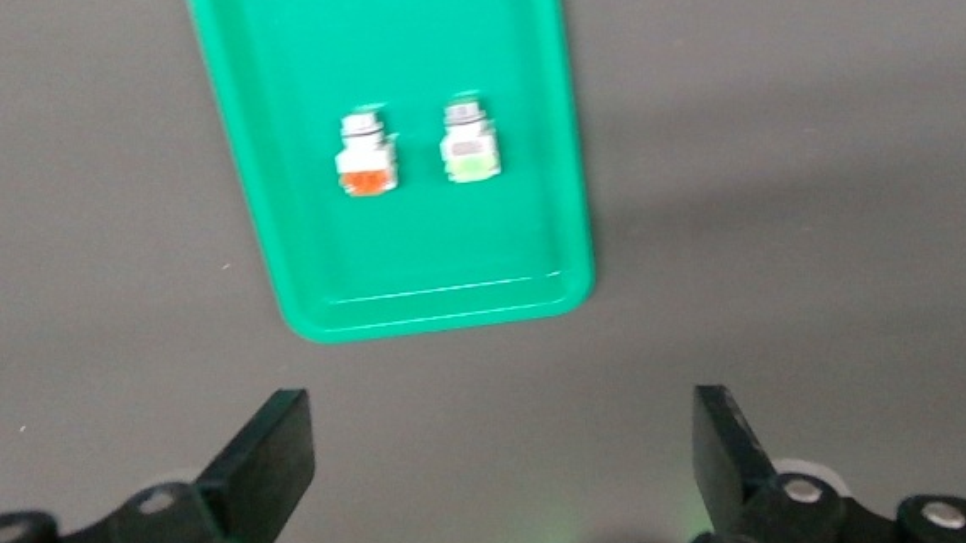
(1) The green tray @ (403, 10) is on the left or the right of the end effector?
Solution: left
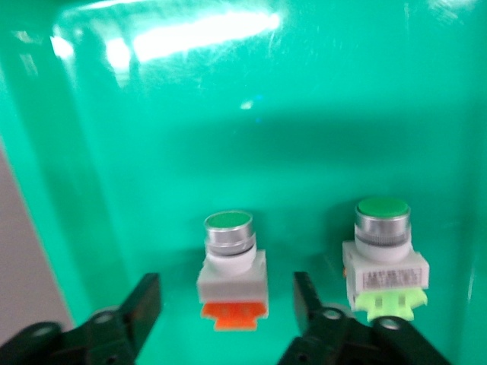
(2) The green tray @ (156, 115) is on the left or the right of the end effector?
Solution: left
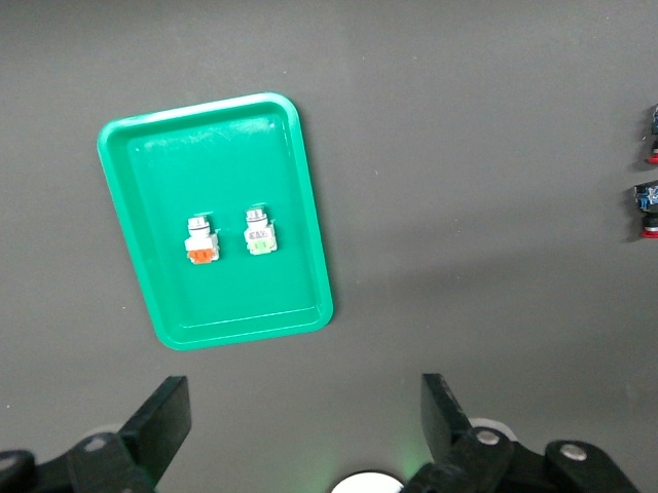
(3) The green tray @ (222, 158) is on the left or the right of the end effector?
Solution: left
